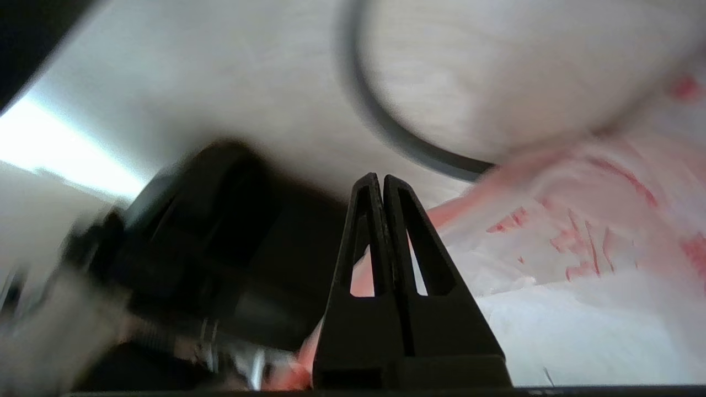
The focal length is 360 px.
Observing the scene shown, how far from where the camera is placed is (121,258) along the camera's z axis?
42.0 cm

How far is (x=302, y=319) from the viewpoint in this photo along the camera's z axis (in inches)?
17.27

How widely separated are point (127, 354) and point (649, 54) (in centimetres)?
62.4

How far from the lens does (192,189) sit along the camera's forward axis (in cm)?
45.6

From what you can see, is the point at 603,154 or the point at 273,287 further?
the point at 273,287

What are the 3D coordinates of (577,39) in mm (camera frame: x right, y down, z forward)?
(136, -97, 214)

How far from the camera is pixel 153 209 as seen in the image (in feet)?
1.502

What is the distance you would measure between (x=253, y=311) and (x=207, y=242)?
0.104 metres

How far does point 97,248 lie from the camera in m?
0.418

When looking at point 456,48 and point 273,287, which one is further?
point 273,287

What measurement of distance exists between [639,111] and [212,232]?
17.67 inches

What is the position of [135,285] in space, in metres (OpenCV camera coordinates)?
(-0.258, 0.102, 0.417)

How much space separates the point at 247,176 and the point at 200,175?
6.4 cm

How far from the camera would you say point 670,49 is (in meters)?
0.202

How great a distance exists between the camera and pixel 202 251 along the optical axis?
44.4 centimetres

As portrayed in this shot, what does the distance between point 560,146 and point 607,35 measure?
0.347 ft

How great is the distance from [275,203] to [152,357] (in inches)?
10.66

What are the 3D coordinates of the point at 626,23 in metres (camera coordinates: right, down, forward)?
(0.153, -0.098, 0.197)

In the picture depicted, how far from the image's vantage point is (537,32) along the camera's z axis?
0.717 feet

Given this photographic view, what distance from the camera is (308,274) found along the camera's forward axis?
1.566ft
